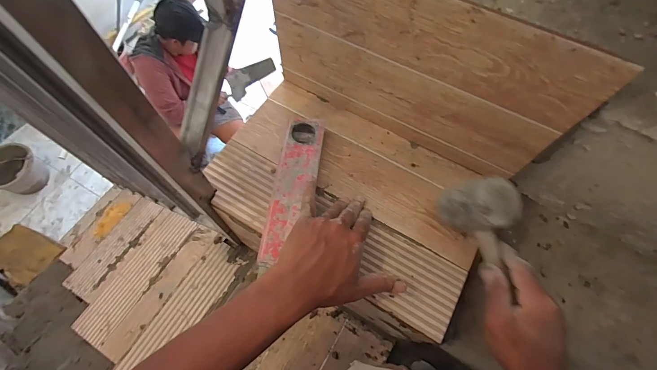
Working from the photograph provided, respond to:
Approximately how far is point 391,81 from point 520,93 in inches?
6.13

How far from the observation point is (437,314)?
1.304 feet

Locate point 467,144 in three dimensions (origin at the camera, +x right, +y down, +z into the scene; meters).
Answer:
(0.198, -0.057, 0.444)

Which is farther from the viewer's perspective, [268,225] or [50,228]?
[50,228]

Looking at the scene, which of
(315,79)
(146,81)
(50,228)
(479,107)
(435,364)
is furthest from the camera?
(50,228)

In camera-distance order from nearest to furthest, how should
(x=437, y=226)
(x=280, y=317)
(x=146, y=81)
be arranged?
(x=280, y=317)
(x=437, y=226)
(x=146, y=81)

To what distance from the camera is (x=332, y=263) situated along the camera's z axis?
33.3 cm

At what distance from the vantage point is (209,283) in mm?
643

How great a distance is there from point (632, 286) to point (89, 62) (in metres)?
0.699

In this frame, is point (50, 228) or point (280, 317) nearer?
point (280, 317)

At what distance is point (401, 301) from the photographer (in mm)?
403

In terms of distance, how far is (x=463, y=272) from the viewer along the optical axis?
418mm

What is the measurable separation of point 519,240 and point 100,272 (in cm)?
126.1

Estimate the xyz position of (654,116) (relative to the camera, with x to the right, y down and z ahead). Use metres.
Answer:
(0.323, -0.068, 0.310)

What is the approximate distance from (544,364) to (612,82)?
27.5cm

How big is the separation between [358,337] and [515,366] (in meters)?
0.331

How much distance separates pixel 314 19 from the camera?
0.402 m

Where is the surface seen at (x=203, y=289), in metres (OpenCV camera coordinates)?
(-0.256, 0.214, 0.637)

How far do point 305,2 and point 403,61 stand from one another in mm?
143

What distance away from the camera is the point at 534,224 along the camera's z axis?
496mm

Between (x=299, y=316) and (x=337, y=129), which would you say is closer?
(x=299, y=316)

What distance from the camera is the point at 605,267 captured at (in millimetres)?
464

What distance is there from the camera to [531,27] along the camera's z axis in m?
0.287
